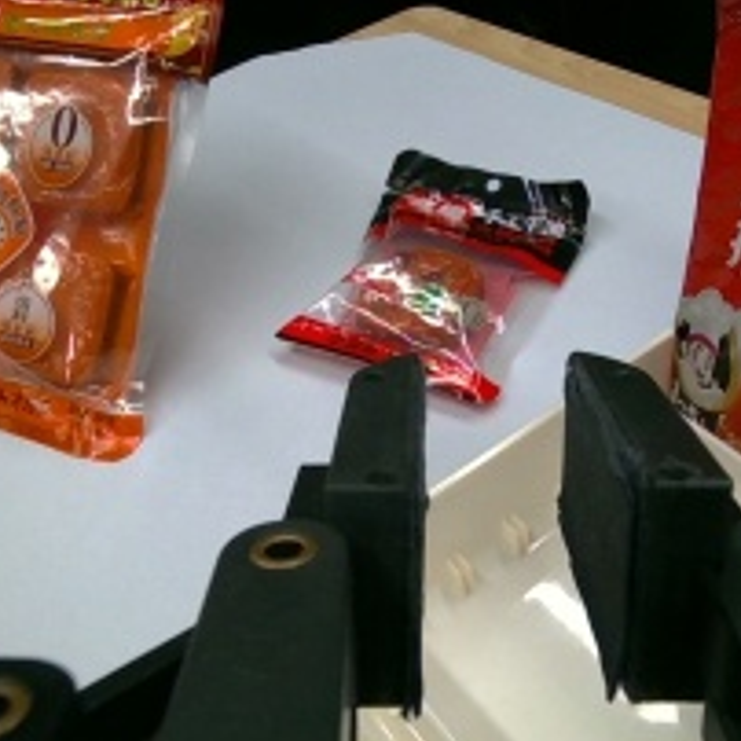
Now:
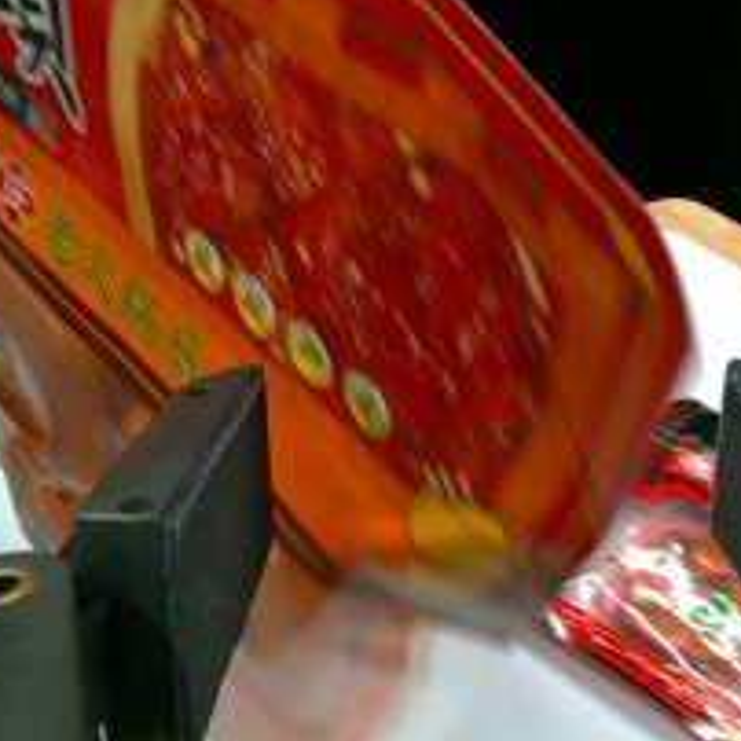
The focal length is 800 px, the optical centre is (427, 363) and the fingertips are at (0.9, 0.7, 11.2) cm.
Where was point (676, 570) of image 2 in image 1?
[399, 274]
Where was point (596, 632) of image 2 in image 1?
[338, 335]
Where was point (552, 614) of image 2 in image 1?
[301, 331]
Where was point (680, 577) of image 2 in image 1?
[402, 279]
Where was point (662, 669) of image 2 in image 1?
[391, 347]
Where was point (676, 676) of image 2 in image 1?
[403, 349]
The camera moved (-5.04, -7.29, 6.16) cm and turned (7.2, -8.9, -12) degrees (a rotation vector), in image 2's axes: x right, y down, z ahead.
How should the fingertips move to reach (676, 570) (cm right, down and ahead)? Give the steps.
Match in image 1: (399, 274)
Lens distortion: small
With the camera's turn undone = (399, 274) rotated by (-7.2, 8.9, 12) degrees = (531, 383)
Disparity in y = 383 − 570 = -187 px
Pixels from centre = 383 − 363 = 20 px
Depth = (focal length × move down − pixels from centre × move ahead) / disparity = (800 × (-7.29) − 20 × 6.16) / (-187) = (-5832 − 123.2) / (-187) = -5955.2 / (-187) = 31.8 cm
Right of the camera = (x − centre x) × depth / focal length = (676 − 427) × 31.8 / 800 = 9.9 cm
Down from the camera = (y − centre y) × depth / focal length = (570 − 363) × 31.8 / 800 = 8.2 cm
Offset = (right, down, depth) − fingertips = (9.9, 8.2, 31.8) − (0.9, 0.7, 11.2) = (9.0, 7.5, 20.6) cm
Between the fingers? no
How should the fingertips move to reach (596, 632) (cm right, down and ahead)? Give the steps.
Match in image 1: (338, 335)
Lens distortion: small
With the camera's turn undone = (338, 335) rotated by (-7.2, 8.9, 12) degrees = (459, 430)
Disparity in y = 430 − 632 = -202 px
Pixels from centre = 430 − 363 = 67 px
Depth = (focal length × move down − pixels from centre × move ahead) / disparity = (800 × (-7.29) − 67 × 6.16) / (-202) = (-5832 − 412.72) / (-202) = -6244.72 / (-202) = 30.9 cm
Right of the camera = (x − centre x) × depth / focal length = (596 − 427) × 30.9 / 800 = 6.5 cm
Down from the camera = (y − centre y) × depth / focal length = (632 − 363) × 30.9 / 800 = 10.4 cm
Offset = (right, down, depth) − fingertips = (6.5, 10.4, 30.9) − (0.9, 0.7, 11.2) = (5.6, 9.7, 19.7) cm
Between the fingers? no
